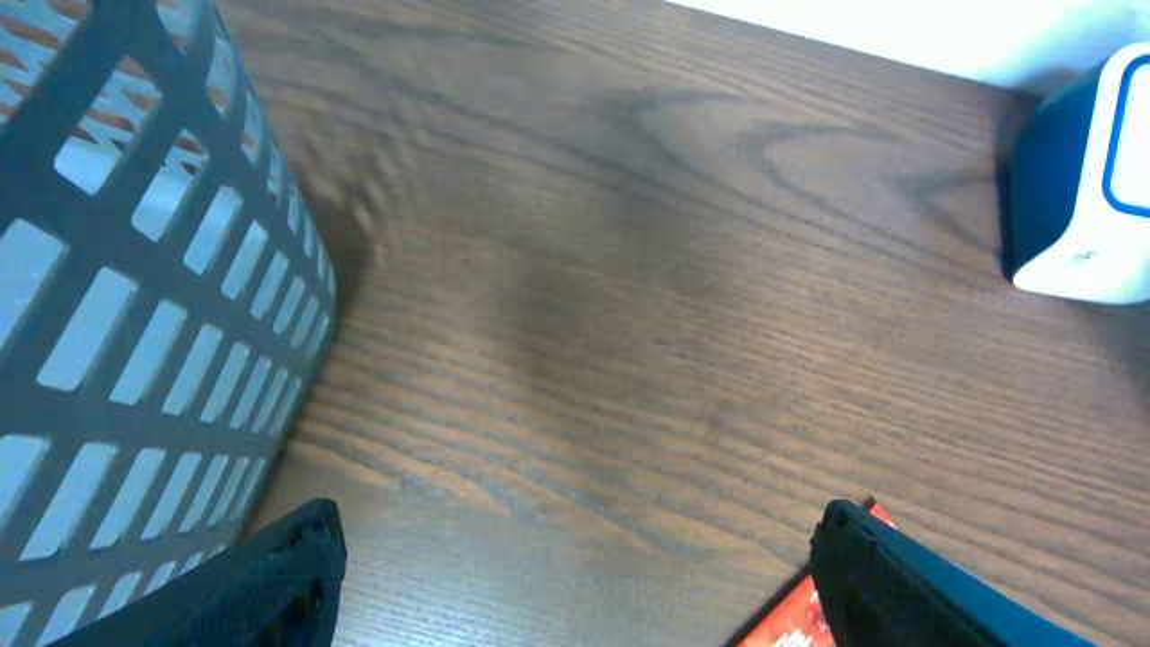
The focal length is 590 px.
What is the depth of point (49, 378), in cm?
11.8
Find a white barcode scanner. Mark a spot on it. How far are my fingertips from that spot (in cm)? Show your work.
Where the fingertips would meet: at (574, 530), depth ~ 9.5 cm
White barcode scanner: at (1080, 162), depth ~ 31.2 cm
Ahead = object depth - fingertip depth = 31.2 - 9.5 = 21.7 cm
Right of the fingertips ~ 27.1 cm
Down from the fingertips ~ -12.0 cm
Straight-line distance = sqrt(ahead**2 + right**2 + down**2) = sqrt(21.7**2 + 27.1**2 + (-12.0)**2) = 36.7 cm
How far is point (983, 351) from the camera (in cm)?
35.0
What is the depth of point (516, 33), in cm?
38.7
